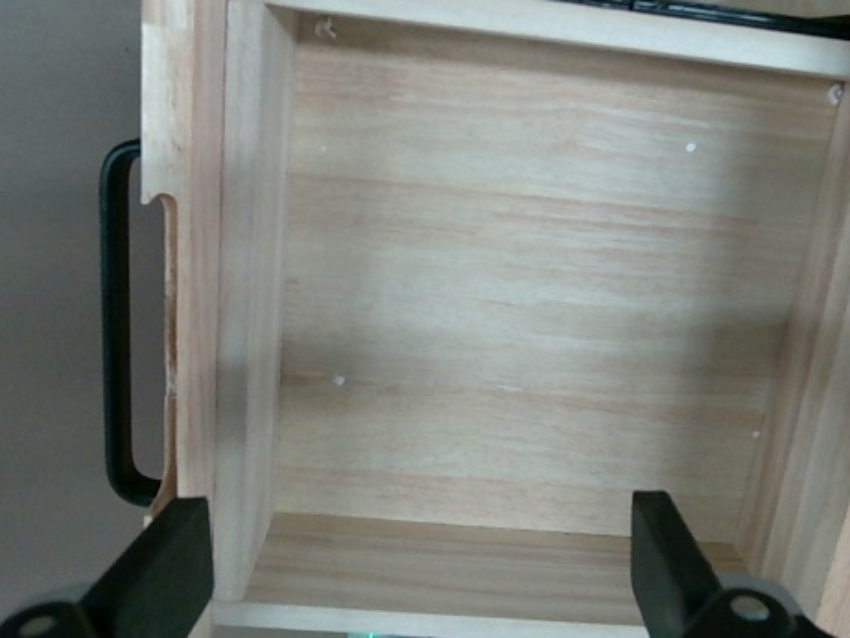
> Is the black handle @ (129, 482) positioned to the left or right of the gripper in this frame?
left
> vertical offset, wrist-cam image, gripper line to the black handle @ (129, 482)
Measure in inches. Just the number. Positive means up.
-3.1
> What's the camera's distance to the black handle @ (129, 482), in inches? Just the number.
12.6
